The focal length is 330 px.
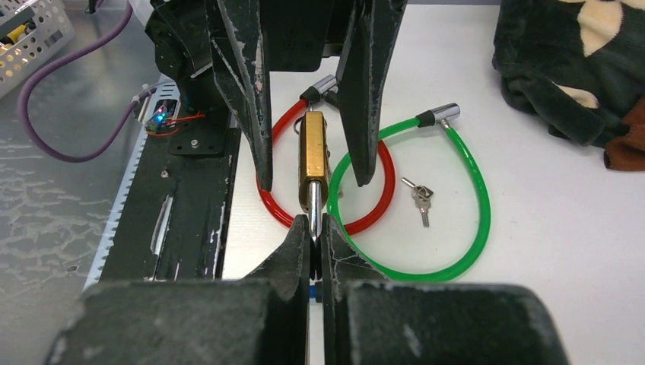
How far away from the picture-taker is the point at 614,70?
1.354ft

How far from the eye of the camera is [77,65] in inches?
20.17

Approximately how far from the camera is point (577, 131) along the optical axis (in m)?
0.42

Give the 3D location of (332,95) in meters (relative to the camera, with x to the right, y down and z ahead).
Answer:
(0.016, -0.124, 0.462)

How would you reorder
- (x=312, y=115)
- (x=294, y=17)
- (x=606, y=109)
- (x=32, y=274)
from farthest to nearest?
(x=606, y=109), (x=32, y=274), (x=294, y=17), (x=312, y=115)

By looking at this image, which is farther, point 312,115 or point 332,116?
point 332,116

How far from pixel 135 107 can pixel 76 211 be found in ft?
0.55

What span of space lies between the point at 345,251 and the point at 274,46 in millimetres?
128

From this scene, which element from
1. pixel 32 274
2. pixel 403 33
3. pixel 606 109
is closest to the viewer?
pixel 32 274

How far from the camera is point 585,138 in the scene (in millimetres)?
417

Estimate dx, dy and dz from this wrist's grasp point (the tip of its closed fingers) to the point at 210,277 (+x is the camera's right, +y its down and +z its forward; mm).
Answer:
(-110, 78, 181)

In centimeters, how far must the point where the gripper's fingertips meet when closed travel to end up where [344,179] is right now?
25.6

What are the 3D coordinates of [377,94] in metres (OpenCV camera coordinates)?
(0.025, -0.039, 0.146)

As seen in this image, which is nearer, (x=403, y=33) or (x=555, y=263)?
(x=555, y=263)

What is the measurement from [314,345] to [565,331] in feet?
1.06

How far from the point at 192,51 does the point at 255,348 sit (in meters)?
0.37

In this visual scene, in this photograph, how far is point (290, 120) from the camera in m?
0.45

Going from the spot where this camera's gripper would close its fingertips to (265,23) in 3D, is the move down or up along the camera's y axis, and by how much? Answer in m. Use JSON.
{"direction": "up", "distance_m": 0.098}

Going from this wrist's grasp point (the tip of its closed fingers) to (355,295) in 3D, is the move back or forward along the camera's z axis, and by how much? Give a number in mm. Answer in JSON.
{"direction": "back", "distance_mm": 114}

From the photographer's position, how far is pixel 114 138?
1.410 feet

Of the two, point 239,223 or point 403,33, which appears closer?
point 239,223

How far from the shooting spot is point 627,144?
40.9 cm

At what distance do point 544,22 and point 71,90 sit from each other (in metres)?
0.68

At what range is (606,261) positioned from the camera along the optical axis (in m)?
0.35

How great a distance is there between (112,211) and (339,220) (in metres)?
0.26

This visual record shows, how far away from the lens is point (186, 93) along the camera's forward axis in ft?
1.36

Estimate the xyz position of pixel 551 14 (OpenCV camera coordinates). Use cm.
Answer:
(30.9, -22.7, 43.7)
